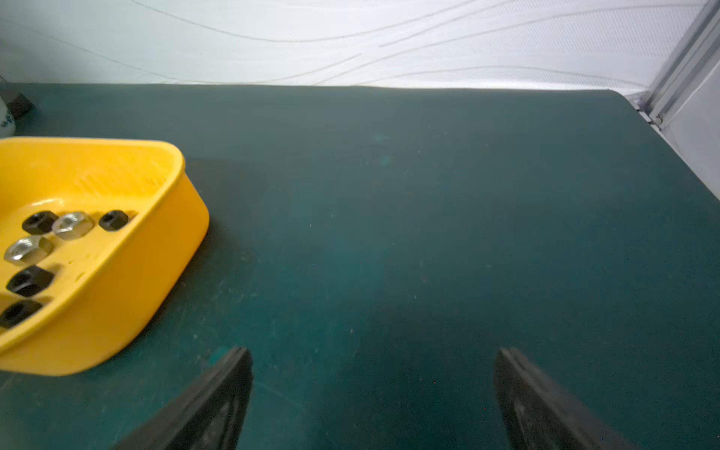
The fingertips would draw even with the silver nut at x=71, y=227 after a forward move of 14.4 centimeters.
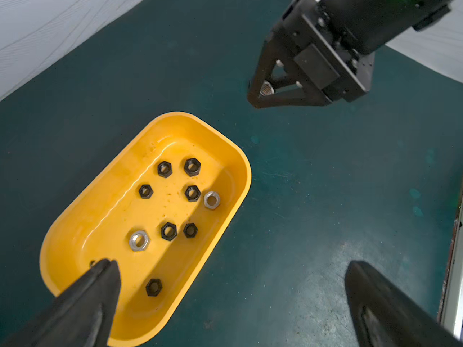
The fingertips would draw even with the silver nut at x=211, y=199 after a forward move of 22.1 centimeters.
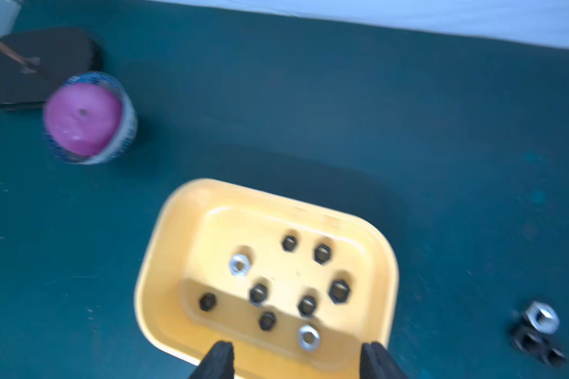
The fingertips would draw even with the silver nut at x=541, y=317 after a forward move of 13.3 centimeters.
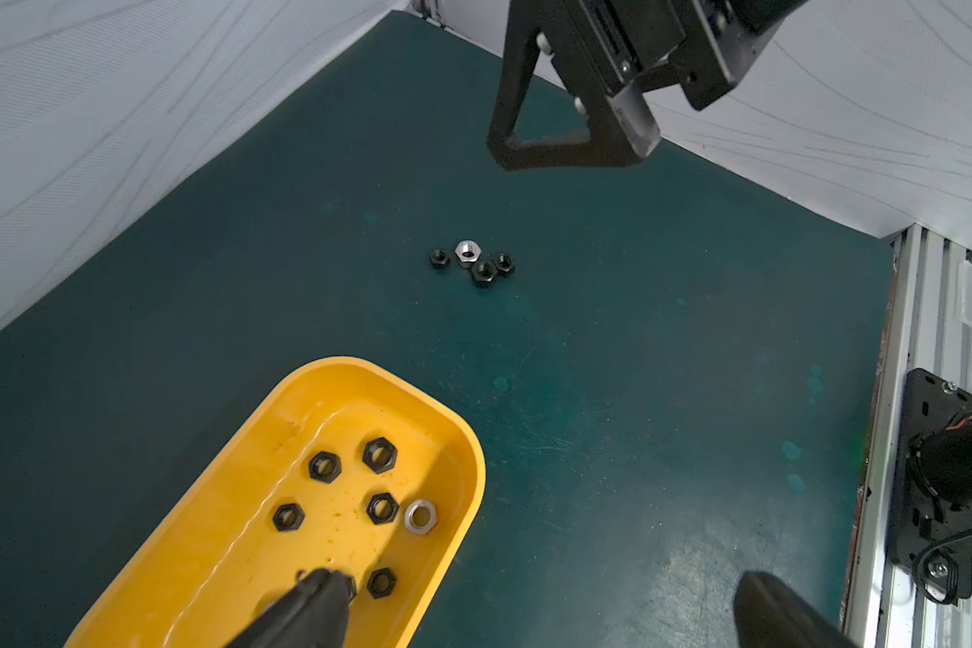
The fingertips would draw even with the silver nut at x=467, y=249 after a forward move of 36.0 centimeters.
